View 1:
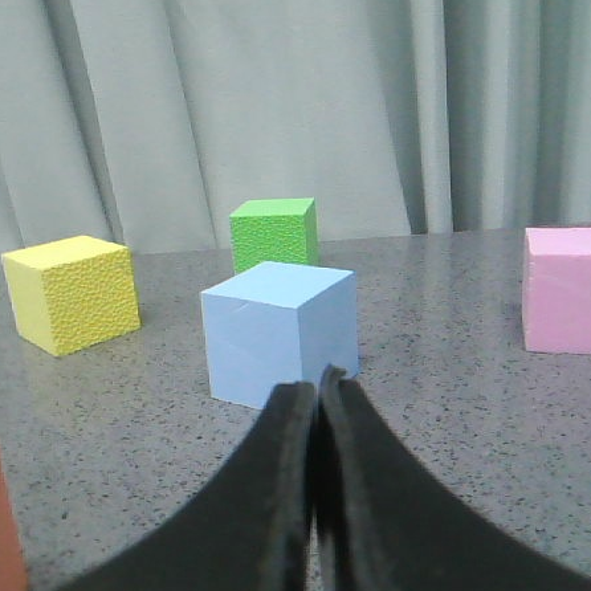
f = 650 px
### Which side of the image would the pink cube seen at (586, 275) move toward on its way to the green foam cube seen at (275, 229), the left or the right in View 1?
left

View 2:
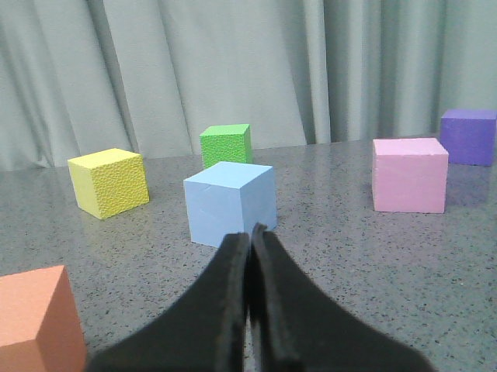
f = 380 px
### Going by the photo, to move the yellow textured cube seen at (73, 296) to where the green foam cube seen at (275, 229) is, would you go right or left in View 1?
right

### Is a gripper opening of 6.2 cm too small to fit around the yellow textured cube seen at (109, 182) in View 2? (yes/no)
yes

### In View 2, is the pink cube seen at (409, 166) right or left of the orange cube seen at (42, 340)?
right

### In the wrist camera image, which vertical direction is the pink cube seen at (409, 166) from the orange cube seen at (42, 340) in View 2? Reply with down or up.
up

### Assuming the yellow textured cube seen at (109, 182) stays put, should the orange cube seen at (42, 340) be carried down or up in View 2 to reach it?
up

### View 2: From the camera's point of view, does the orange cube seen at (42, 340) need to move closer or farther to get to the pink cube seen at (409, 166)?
farther

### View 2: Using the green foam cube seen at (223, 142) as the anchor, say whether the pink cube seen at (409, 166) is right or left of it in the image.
right

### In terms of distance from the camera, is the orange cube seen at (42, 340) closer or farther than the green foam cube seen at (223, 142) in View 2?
closer

